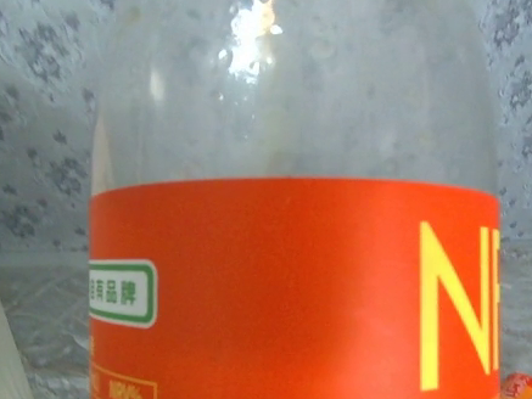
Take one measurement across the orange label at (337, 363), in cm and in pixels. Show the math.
Real size ~ 5.2 cm
Endpoints: (93, 363), (498, 363)
Size in pixels = 498 - 93 = 405 px
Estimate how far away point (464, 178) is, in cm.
6.2
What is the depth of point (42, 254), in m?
0.535
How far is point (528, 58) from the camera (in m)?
0.471
